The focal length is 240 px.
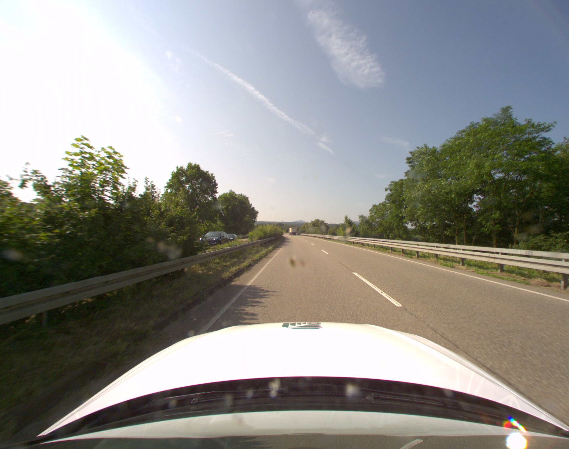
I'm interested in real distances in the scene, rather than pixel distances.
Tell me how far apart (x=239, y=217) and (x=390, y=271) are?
237 feet

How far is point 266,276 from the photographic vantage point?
838 centimetres

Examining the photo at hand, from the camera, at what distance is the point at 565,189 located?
2461cm

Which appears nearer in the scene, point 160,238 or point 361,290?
point 160,238

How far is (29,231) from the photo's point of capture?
2858mm

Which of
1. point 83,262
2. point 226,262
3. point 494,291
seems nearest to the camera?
point 83,262

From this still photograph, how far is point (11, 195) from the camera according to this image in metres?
2.91

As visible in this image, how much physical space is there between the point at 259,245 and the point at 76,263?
701 inches

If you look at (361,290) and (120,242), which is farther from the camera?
(361,290)

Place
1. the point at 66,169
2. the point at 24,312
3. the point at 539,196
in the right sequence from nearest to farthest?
1. the point at 24,312
2. the point at 66,169
3. the point at 539,196

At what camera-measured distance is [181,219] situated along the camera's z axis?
742 centimetres

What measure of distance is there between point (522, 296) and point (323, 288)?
4513mm

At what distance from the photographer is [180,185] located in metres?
43.3

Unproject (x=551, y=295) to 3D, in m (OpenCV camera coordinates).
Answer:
(6.00, 1.59, 4.95)

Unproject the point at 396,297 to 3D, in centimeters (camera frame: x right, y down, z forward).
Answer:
(257, 166, 525)

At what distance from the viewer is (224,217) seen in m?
78.9

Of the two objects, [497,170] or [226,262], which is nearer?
[226,262]

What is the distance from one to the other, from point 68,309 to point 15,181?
218cm

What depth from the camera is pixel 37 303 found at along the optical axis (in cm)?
313

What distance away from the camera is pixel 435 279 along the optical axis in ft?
23.0

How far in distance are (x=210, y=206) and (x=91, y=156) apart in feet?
152

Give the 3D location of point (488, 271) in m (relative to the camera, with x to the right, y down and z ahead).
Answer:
(7.76, 1.75, 8.55)

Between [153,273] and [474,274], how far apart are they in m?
9.53
